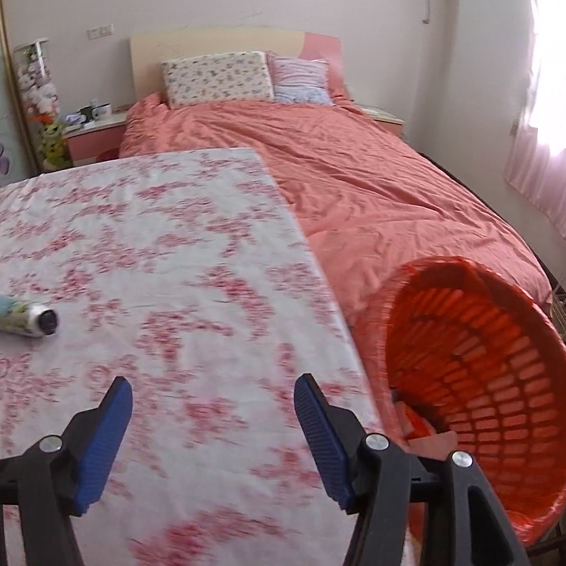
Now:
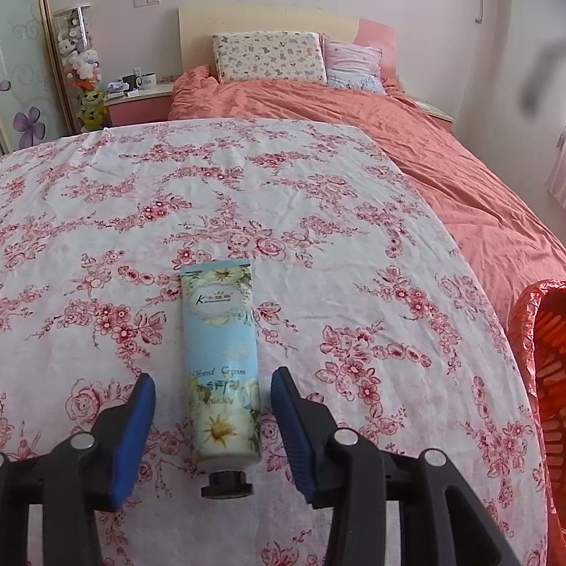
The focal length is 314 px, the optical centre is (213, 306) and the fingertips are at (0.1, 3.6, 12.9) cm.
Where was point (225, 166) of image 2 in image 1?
[117, 202]
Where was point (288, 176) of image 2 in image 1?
[162, 204]
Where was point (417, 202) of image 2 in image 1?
[275, 207]
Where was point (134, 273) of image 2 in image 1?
[39, 288]
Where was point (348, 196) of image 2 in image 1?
[206, 213]
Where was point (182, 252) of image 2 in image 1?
[69, 271]
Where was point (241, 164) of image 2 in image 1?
[129, 199]
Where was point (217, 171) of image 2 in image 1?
[110, 207]
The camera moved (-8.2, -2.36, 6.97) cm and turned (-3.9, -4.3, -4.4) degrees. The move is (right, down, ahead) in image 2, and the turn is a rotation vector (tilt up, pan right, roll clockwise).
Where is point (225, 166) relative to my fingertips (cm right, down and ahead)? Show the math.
Match in image 1: (117, 202)
Lens distortion: too large to triangulate
Estimated depth ~ 24.7 cm
Right of the camera ~ 1.0 cm
Down from the camera ~ -12.0 cm
From the fingertips = (right, down, depth) - fingertips = (1.0, -12.0, 24.7) - (0.1, 3.6, 12.9) = (0.9, -15.6, 11.8) cm
Would the fingertips close on that exact spot? no
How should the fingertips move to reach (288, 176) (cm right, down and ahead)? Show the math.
Match in image 1: (162, 204)
Lens distortion: too large to triangulate
Estimated depth ~ 23.4 cm
Right of the camera ~ 6.1 cm
Down from the camera ~ -10.6 cm
From the fingertips = (right, down, depth) - fingertips = (6.1, -10.6, 23.4) - (0.1, 3.6, 12.9) = (6.0, -14.2, 10.5) cm
Would the fingertips close on that exact spot? no
